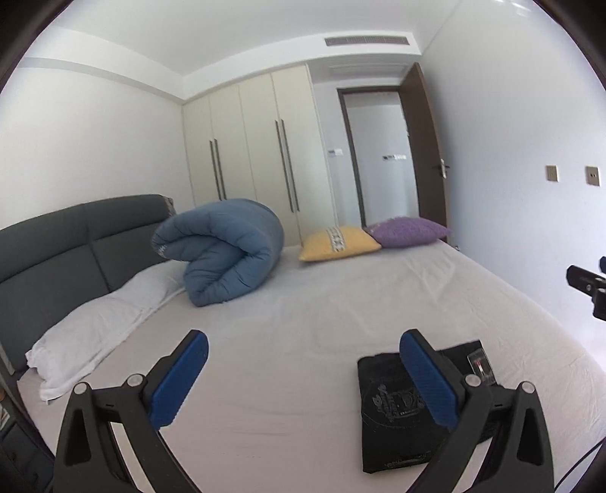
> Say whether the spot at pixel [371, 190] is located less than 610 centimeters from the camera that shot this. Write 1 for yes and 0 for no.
1
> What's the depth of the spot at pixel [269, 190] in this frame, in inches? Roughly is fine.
I'd estimate 103 inches.
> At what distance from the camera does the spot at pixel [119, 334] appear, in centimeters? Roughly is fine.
77 centimeters from the camera.
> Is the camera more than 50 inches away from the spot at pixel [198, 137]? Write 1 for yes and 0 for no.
1
